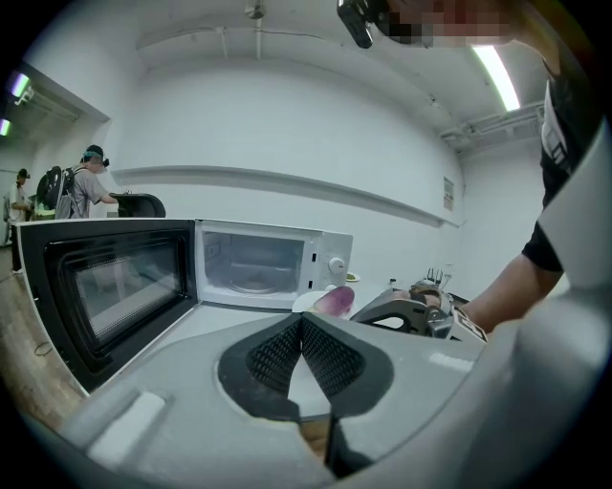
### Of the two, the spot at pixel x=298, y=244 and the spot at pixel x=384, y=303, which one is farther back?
The spot at pixel x=298, y=244

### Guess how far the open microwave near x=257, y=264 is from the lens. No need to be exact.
65 cm

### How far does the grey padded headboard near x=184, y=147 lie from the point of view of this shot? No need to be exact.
No grey padded headboard in view, so I can't say.

